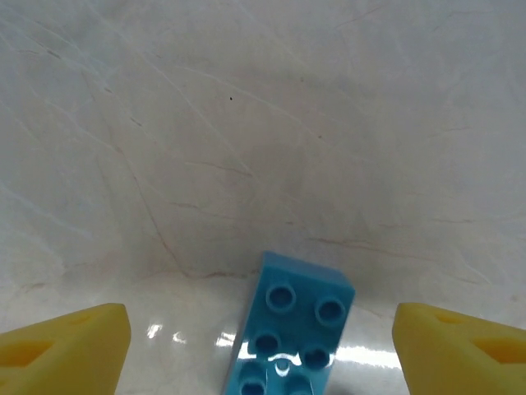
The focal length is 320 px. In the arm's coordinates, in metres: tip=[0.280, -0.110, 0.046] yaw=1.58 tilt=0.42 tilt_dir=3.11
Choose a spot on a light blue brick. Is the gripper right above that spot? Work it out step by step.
Light blue brick: at (292, 324)
Going straight down, the gripper lands at: (260, 306)
Gap right in the picture ≈ 0.010 m
Gap up in the picture ≈ -0.006 m
Picture right, in the arm's axes = (cos(yaw), sin(yaw)) = (cos(1.58), sin(1.58)) = (-0.009, 1.000)
Picture up, in the arm's axes = (-sin(yaw), cos(yaw)) = (-1.000, -0.009)
Move = gap right × picture right + gap up × picture up = 0.010 × (-0.009, 1.000) + (-0.006) × (-1.000, -0.009) = (0.006, 0.010) m
Target = tip + move = (0.280, -0.110) + (0.006, 0.010) = (0.286, -0.100) m
Distance to move = √(0.006² + 0.010²) = 0.012 m
Lined up (within 0.02 m)? 0.012 < 0.02, so yes
